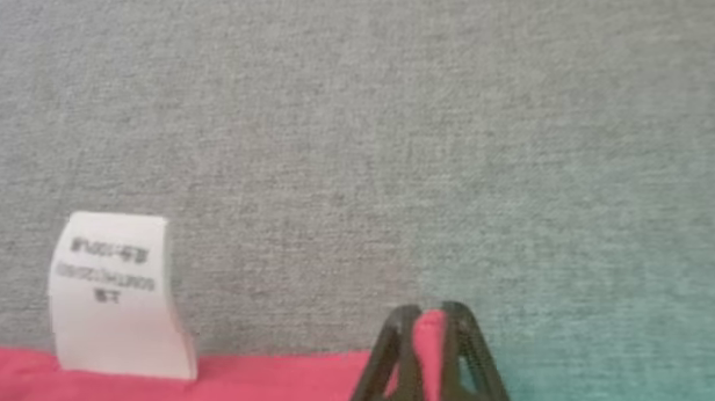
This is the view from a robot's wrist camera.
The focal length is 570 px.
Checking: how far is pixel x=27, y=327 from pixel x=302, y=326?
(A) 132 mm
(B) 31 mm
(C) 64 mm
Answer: C
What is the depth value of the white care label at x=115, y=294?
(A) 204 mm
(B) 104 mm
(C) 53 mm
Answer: B
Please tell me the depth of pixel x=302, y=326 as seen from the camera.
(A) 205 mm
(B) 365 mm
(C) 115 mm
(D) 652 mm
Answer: C
